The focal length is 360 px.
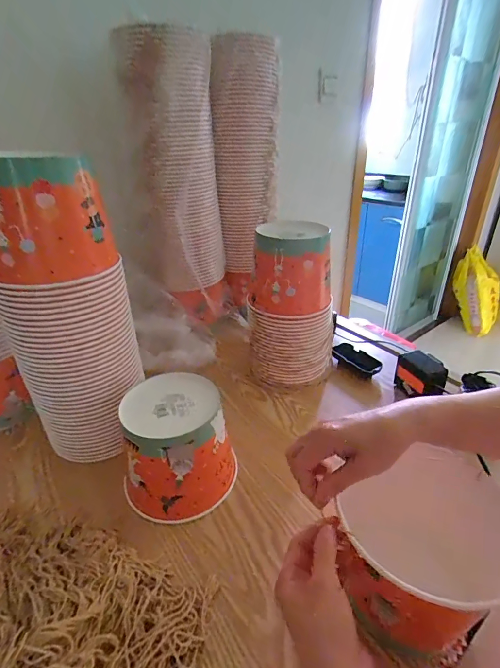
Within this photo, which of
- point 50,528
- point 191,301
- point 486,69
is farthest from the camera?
point 486,69

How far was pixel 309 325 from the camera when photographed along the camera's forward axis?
64.7 cm

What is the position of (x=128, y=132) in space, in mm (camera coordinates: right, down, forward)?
(-211, -350, 626)

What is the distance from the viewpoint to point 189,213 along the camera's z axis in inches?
28.64

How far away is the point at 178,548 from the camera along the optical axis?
0.437 meters

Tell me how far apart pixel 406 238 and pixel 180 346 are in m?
1.692

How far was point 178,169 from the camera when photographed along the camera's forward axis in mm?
687

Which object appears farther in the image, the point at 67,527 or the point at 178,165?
the point at 178,165

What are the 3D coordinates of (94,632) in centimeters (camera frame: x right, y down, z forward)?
(-14.1, 27.0, 32.6)

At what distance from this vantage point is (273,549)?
0.436 metres

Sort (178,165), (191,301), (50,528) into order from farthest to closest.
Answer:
1. (191,301)
2. (178,165)
3. (50,528)

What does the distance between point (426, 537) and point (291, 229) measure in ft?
1.692

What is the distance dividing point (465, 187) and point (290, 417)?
216.6 cm

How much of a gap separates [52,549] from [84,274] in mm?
320

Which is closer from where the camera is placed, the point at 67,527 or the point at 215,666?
the point at 215,666

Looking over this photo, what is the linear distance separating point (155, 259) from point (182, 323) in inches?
5.81

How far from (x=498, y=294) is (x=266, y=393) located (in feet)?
7.290

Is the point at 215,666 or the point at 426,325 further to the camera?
the point at 426,325

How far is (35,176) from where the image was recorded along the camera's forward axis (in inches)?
14.78

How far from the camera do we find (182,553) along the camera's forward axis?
43.1cm

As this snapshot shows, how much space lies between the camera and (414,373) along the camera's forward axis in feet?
2.125

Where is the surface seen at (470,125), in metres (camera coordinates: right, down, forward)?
(1.178, -1.113, 1.925)

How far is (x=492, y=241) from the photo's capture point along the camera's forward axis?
7.404 feet
